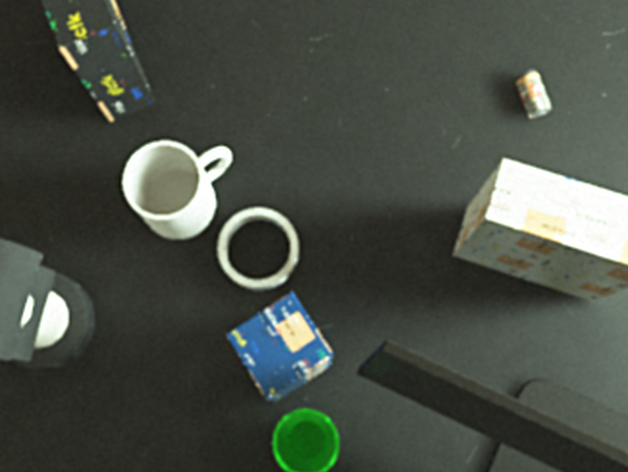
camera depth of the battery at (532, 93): 101.2cm.
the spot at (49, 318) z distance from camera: 88.2cm.
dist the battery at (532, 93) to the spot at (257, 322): 45.6cm.
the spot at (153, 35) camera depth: 105.4cm.
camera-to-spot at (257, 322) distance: 78.1cm.
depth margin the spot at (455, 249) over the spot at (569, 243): 18.5cm.
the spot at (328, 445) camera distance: 91.9cm.
